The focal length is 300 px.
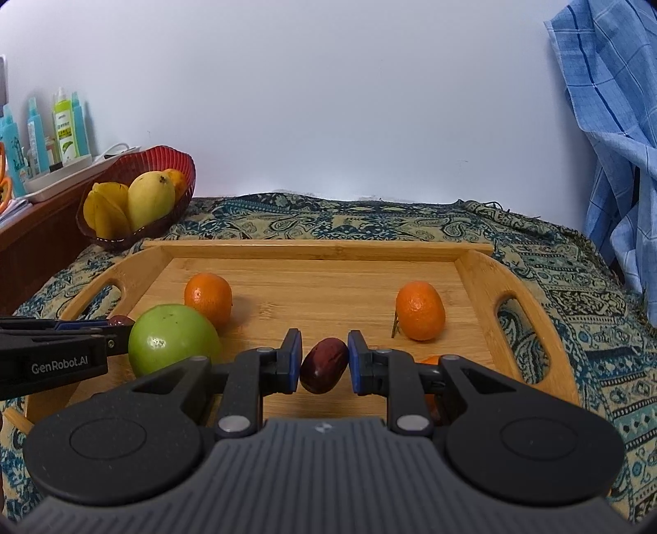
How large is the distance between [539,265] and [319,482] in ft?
1.202

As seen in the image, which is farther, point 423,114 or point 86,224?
point 423,114

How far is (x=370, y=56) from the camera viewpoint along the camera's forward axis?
45.1 cm

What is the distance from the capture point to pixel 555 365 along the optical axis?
0.138 m

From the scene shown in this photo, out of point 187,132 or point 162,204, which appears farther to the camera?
point 187,132

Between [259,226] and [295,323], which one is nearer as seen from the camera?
[295,323]

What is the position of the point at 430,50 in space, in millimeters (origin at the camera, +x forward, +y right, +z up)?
(422, 187, 373)

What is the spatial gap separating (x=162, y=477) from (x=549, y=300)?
326mm

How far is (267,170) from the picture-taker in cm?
59.3

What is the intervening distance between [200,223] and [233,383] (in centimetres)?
39.9

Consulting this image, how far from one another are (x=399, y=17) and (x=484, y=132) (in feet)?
0.861

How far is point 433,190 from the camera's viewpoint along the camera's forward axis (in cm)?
55.4

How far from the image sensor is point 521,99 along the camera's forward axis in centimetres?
42.8

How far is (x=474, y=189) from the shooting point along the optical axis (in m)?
0.538

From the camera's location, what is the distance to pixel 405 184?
0.559m

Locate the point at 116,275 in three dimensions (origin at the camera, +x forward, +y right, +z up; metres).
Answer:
(0.248, -0.201, -0.014)

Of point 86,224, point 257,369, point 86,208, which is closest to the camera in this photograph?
point 257,369

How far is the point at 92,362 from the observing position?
0.348ft

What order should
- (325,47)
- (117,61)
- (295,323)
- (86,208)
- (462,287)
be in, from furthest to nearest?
(117,61) > (325,47) > (86,208) > (462,287) > (295,323)

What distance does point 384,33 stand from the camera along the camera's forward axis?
1.383ft

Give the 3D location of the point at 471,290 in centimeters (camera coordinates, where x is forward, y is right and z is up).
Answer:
(24.5, 12.7, -2.5)

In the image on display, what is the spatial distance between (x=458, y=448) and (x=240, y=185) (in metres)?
0.641

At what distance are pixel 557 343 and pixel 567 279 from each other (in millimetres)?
195
